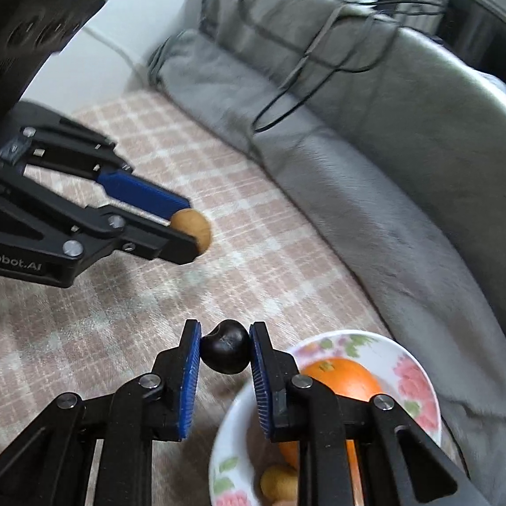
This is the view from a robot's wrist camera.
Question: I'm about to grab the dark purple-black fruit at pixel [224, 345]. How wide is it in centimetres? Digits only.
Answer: 2.2

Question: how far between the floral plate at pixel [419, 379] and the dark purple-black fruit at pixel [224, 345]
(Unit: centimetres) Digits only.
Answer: 16.8

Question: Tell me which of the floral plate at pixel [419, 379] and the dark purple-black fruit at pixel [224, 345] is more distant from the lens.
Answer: floral plate

